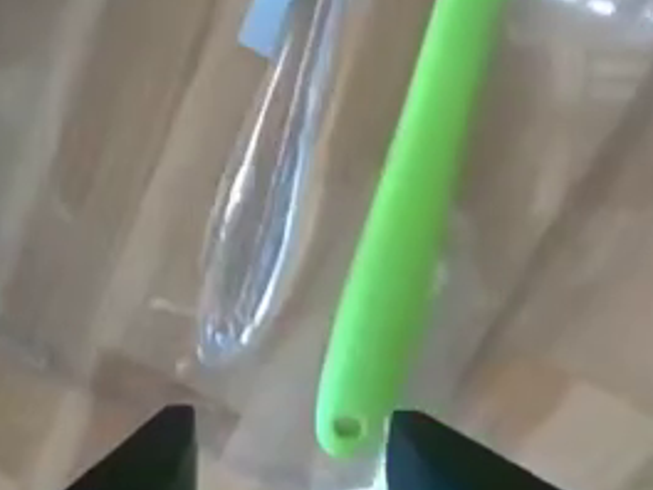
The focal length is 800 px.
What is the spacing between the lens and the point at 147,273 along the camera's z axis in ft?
0.644

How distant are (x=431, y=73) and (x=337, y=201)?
0.035 metres

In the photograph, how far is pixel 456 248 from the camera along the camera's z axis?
0.608 feet

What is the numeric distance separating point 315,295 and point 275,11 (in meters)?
0.065

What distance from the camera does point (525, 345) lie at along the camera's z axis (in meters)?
0.191

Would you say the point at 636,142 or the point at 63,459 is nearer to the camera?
the point at 636,142

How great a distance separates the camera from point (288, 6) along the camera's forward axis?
17.3cm

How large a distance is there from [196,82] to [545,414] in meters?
0.112

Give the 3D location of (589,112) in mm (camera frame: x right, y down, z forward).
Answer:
(53, -27, 174)

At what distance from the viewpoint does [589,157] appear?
0.578 feet

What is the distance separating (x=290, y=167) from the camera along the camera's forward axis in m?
0.184

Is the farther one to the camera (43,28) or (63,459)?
(63,459)

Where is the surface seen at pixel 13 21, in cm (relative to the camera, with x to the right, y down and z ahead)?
(-7.2, -5.2, 18.0)

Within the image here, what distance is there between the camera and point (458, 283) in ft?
0.616

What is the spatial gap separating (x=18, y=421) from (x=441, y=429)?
0.511 feet

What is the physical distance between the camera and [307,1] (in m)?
0.172
